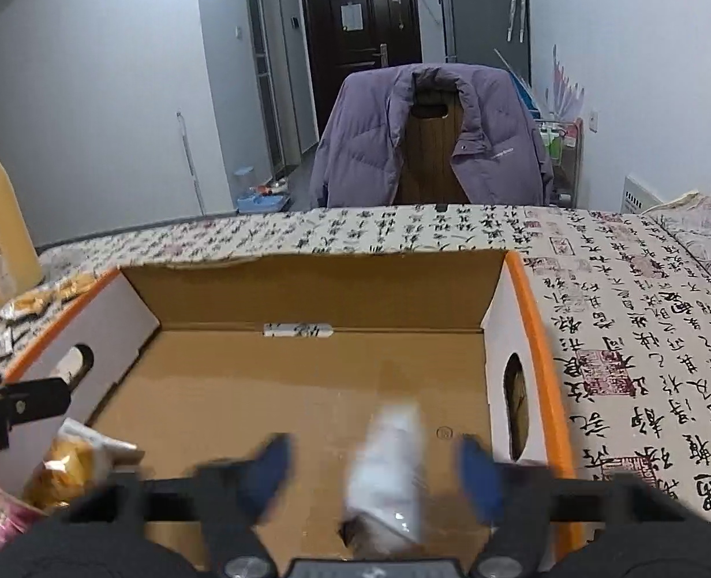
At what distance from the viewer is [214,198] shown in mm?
2729

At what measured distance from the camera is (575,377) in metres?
0.26

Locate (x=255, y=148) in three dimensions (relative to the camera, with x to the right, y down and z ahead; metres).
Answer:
(-0.760, -1.077, 3.098)

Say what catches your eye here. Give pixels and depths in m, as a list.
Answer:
- box [537,328]: 0.197 m
- counter [663,328]: 0.289 m

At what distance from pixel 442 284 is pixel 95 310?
0.27 meters

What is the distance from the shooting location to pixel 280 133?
12.035 ft

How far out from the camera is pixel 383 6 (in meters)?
3.77

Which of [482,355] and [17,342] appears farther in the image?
[17,342]

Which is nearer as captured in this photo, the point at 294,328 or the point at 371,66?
the point at 294,328

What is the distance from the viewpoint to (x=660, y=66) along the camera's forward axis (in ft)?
2.83

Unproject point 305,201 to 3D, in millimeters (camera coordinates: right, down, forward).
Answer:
(-353, -619, 2992)

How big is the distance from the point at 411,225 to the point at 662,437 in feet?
1.21

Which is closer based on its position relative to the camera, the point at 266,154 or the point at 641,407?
the point at 641,407

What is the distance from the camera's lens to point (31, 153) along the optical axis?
260.2cm

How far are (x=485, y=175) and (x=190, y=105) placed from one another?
7.091 ft

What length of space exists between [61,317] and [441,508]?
29.4 cm

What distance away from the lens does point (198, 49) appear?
2.22m

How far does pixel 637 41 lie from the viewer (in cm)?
96.7
